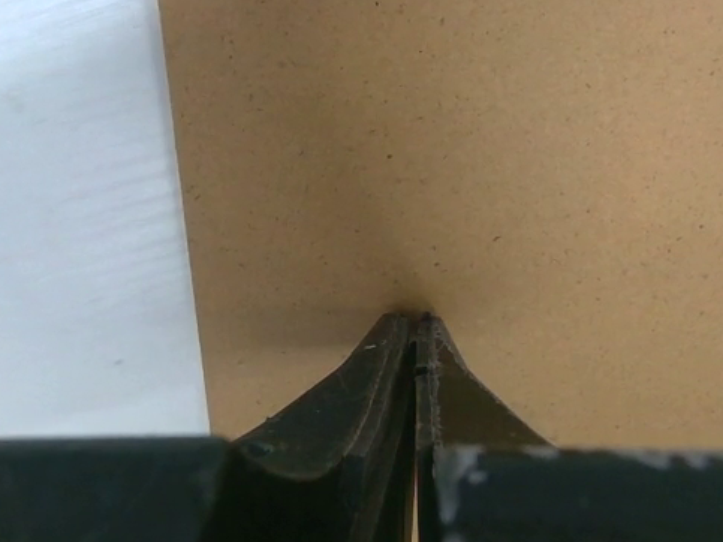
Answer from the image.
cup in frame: no
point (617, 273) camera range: 13.9 cm
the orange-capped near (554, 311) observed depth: not found
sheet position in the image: (645, 111)
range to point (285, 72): 11.8 cm
